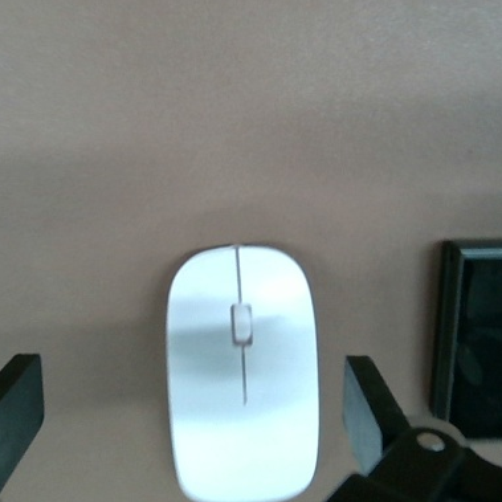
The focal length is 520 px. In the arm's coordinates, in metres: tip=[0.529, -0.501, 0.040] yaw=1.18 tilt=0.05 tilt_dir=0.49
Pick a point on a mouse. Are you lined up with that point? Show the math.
Mouse: pixel (240, 317)
Where the gripper would land: (194, 354)
Offset right in the picture ≈ 0.017 m
Offset up in the picture ≈ 0.014 m
Picture right, in the arm's axes = (cos(yaw), sin(yaw)) = (cos(1.18), sin(1.18)) = (0.381, 0.925)
Picture up, in the arm's axes = (-sin(yaw), cos(yaw)) = (-0.925, 0.381)
Move = offset right × picture right + offset up × picture up = 0.017 × (0.381, 0.925) + 0.014 × (-0.925, 0.381) = (-0.006, 0.021) m
New position = tip + move = (0.529, -0.501) + (-0.006, 0.021) = (0.523, -0.480) m
Length of the move = √((-0.006)² + 0.021²) = 0.022 m
Lined up (within 0.02 m)? 0.022 ≥ 0.02, so no
